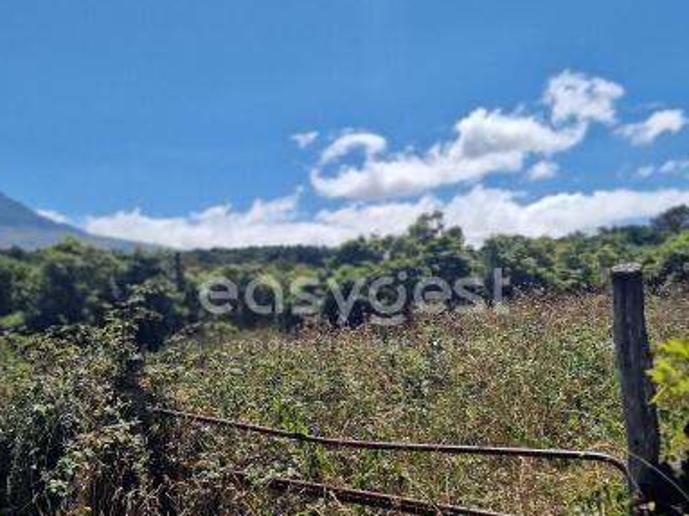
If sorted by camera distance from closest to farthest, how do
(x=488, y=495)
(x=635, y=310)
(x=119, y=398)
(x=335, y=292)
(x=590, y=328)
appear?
(x=635, y=310)
(x=488, y=495)
(x=119, y=398)
(x=590, y=328)
(x=335, y=292)

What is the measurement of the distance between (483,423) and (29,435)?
3018mm

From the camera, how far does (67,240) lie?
3132 cm

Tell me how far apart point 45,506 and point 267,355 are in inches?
94.2

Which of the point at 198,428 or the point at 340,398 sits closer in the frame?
the point at 198,428

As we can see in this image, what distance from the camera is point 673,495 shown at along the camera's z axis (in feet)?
6.31

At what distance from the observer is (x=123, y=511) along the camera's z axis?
3.51 meters

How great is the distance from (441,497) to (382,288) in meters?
18.3

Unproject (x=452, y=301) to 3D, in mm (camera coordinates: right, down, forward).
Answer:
(1722, 708, 10060)

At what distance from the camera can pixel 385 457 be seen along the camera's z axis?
3.23 metres

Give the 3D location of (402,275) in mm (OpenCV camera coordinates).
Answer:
(1993, 670, 21885)

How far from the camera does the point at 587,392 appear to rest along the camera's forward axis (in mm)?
4242

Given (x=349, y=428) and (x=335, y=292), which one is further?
(x=335, y=292)

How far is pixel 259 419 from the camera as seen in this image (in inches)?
153

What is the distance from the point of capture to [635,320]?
2001 mm

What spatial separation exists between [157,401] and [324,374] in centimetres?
125

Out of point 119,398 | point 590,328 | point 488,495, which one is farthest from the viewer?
point 590,328

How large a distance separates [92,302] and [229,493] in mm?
24582

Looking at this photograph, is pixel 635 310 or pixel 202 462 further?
pixel 202 462

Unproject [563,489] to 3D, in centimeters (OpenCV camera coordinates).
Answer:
(102, 108, 286)

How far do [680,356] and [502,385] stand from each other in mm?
3122

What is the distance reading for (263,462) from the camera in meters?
3.30

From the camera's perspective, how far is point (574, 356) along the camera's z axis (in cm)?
507
